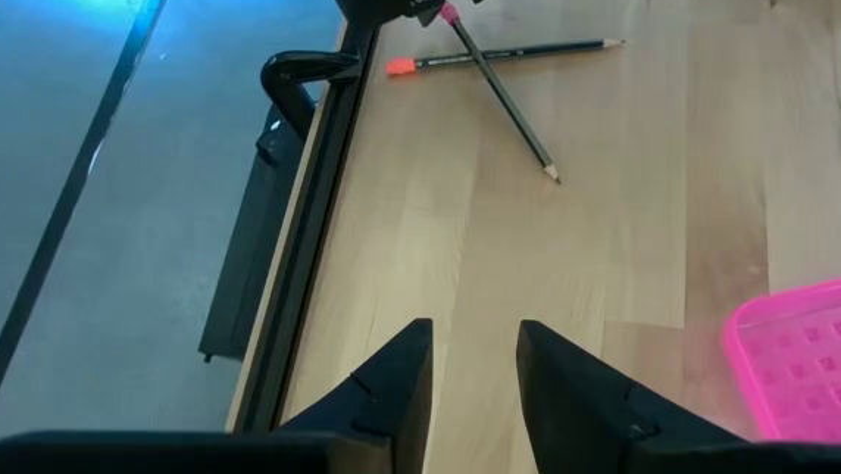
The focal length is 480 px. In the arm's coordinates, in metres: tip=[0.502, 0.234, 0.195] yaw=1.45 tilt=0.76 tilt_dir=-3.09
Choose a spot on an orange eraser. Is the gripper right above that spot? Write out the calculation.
Orange eraser: pixel (399, 68)
Spot straight below the gripper: (505, 415)
Gap right in the image ≈ -0.068 m
Gap up in the image ≈ 0.261 m
Image right, in the arm's axes = (cos(yaw), sin(yaw)) = (cos(1.45), sin(1.45)) = (0.121, 0.993)
Image up, in the arm's axes = (-sin(yaw), cos(yaw)) = (-0.993, 0.121)
Move = gap right × image right + gap up × image up = -0.068 × (0.121, 0.993) + 0.261 × (-0.993, 0.121) = (-0.267, -0.036) m
Target = tip + move = (0.502, 0.234) + (-0.267, -0.036) = (0.235, 0.198) m
Distance to move = √((-0.267)² + (-0.036)²) = 0.269 m
Lined up (within 0.02 m)? 0.269 ≥ 0.02, so no
